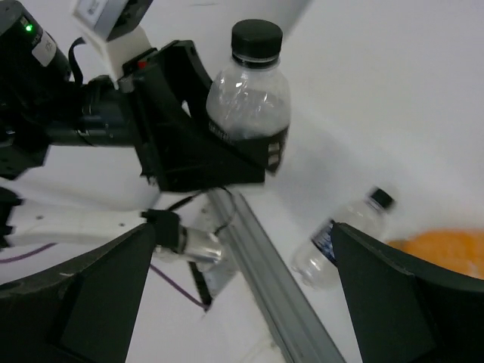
Question: Work out how far the gripper fingertips are from the bottle at (x=249, y=97). Answer in millimetres. Format: JSON
Answer: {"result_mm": 104}

